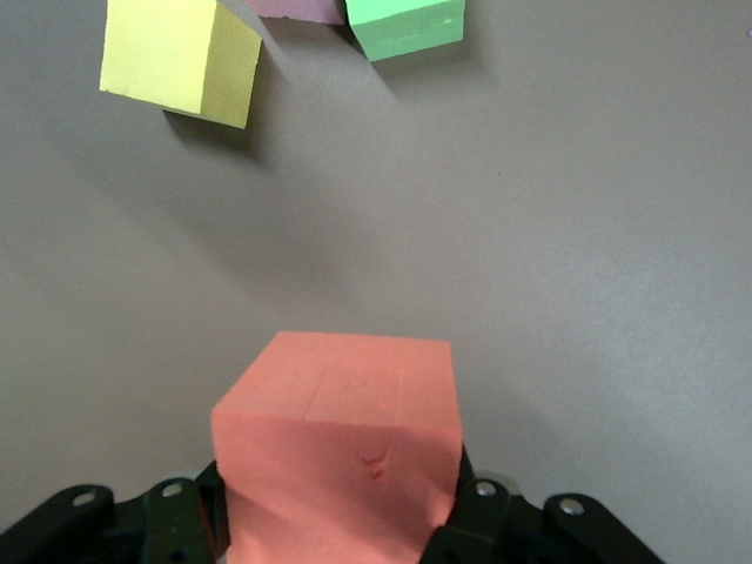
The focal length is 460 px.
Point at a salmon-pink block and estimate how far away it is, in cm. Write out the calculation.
Location: (337, 431)
Edges: (215, 448), (461, 448)
Span in the image = 461 - 215 = 246 px
True span ≈ 6.1 cm
Depth = focal length × true span / span in the image = 460 × 6.1 / 246 = 11.4 cm
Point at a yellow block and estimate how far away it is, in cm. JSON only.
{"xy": [181, 55], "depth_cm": 24.9}
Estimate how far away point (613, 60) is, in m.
0.275
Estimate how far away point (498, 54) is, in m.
0.283
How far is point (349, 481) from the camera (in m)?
0.113
